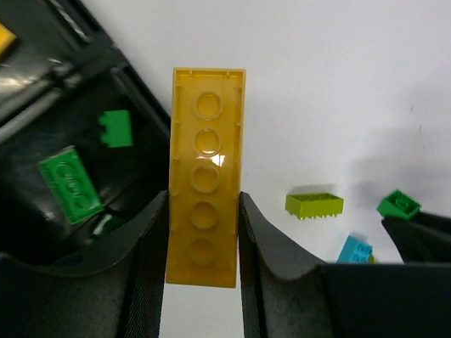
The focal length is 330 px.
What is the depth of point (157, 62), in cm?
32.4
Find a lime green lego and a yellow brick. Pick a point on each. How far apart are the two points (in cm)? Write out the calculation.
Lime green lego: pixel (302, 205), depth: about 38.0 cm
Yellow brick: pixel (208, 95), depth: about 13.7 cm
Gap in the image plane: about 12.9 cm
Depth gap = 38.0 - 13.7 = 24.3 cm
Total distance = sqrt(gap in the image plane^2 + depth gap^2) = sqrt(12.9^2 + 24.3^2) = 27.5 cm
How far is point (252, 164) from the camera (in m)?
0.381
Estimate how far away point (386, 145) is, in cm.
45.3
